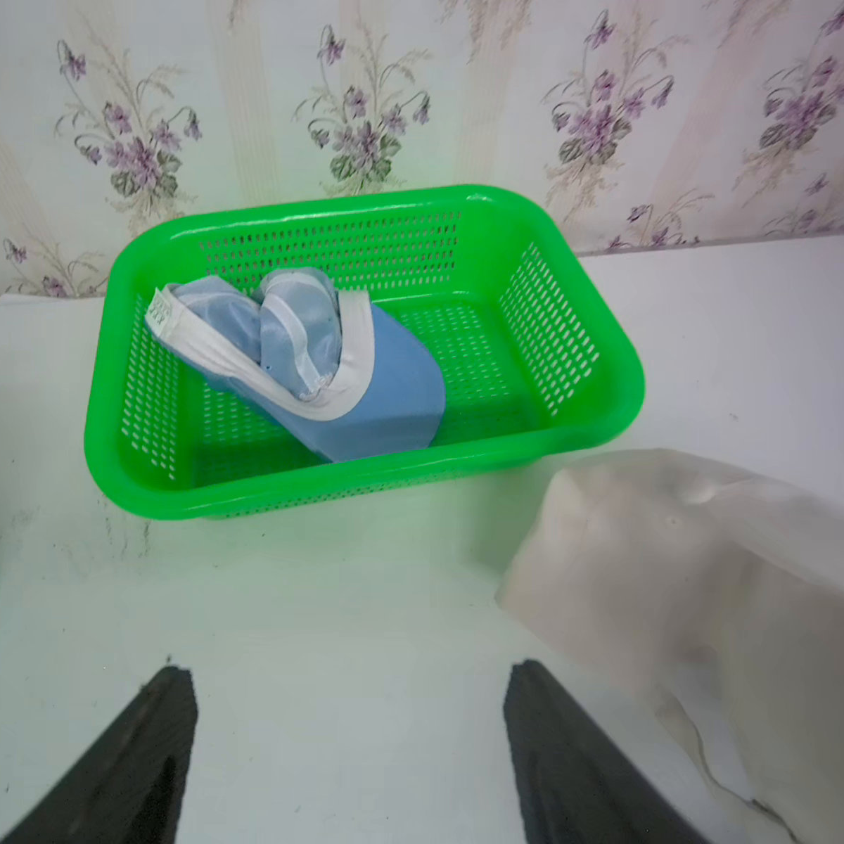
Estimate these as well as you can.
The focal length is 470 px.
On the image's horizontal axis, does the blue cap at (344,380) fall left or right of the green basket at (629,366)?
Answer: Left.
Hey, if I nudge the gripper 14 centimetres forward, are the fingertips going to end up past the blue cap at (344,380)?
Answer: No.
